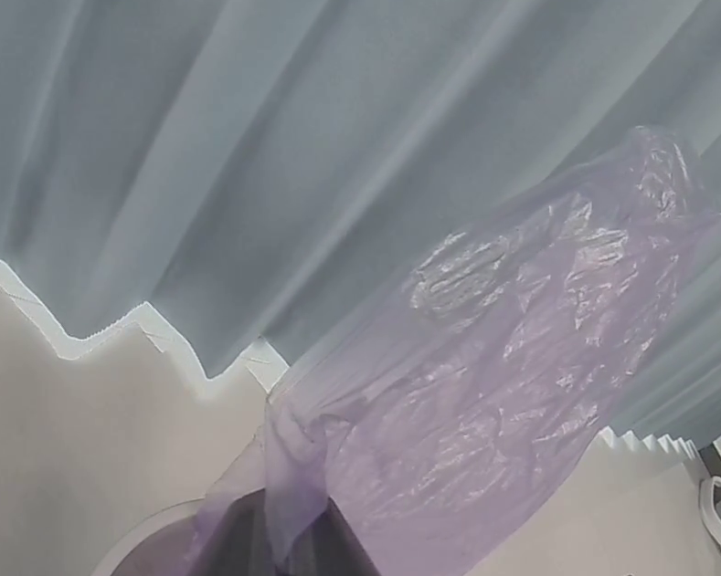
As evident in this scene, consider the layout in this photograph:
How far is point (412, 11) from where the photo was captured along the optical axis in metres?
0.38

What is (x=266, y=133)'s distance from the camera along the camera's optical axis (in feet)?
1.52

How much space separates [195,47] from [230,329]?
1.209 ft

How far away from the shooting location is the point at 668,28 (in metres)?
0.42

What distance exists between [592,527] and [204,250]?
1.07 m

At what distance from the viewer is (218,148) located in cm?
44.5

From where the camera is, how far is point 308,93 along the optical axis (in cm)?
43.5

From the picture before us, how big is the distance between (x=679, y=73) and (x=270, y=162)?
52.7cm

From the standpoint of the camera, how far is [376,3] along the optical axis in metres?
0.39

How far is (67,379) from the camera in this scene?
51.8 centimetres

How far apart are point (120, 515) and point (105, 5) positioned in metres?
0.52

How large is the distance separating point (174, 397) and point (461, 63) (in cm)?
52.9

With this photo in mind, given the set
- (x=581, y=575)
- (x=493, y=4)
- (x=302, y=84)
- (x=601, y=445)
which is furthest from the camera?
(x=601, y=445)

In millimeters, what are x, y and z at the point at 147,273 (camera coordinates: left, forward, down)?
(260, 547, -16)

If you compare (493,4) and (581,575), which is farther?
(581,575)

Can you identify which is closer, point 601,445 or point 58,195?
point 58,195

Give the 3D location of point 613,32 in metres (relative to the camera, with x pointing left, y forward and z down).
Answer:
(-0.270, 0.432, -0.254)

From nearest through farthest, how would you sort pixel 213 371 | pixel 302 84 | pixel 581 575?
pixel 302 84
pixel 213 371
pixel 581 575

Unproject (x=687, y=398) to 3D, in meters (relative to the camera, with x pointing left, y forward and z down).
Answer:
(-1.010, 1.338, 0.344)

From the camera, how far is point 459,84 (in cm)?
39.3

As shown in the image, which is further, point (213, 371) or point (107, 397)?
point (213, 371)

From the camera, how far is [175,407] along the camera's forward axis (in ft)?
1.97

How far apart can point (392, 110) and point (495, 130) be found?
0.496 ft
